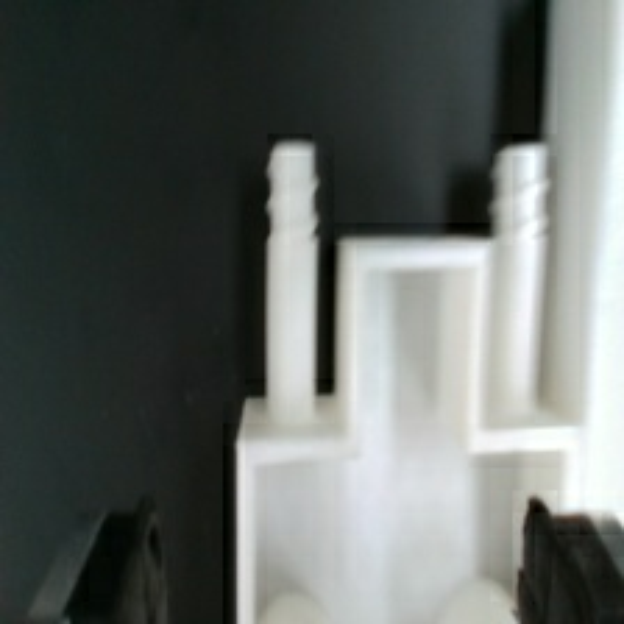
Question: Checking: how far is the spot at pixel (12, 162) from my camera right now? [millimeters] No need to be exact.
Answer: 139 millimeters

Question: Could you tell me how far apart the spot at pixel (494, 491) and the spot at pixel (583, 268) really are? [millimeters] No need to be exact.
Answer: 53 millimeters

Question: Let me know whether the spot at pixel (110, 126) is farther from the camera than 58 millimeters.
Answer: Yep

Question: From this vantage point, how far off is the spot at pixel (9, 519)? [millimeters] No need to be exact.
Answer: 148 millimeters

Question: How far is it from the spot at pixel (110, 126) over to the spot at pixel (9, 519)? [millimeters] No need to be exact.
Answer: 82 millimeters

Question: What's the range from the camera to the spot at pixel (583, 268)? [millimeters] No need to be exact.
Answer: 134 millimeters

Question: Report the point-to-point distance between the spot at pixel (12, 162) and the spot at pixel (316, 54). [millimeters] No need to be exact.
Answer: 98 millimeters

Question: What's the range from the camera to the spot at pixel (455, 65)? [millimeters] No need to be exact.
Answer: 148 millimeters

